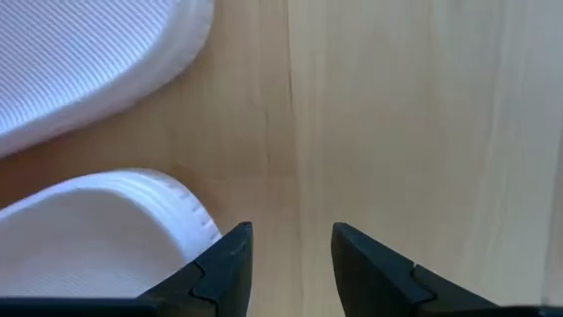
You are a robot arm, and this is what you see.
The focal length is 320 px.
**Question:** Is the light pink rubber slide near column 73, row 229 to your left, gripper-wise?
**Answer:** yes

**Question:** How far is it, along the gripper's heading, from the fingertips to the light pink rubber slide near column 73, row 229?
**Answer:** 1.1 centimetres

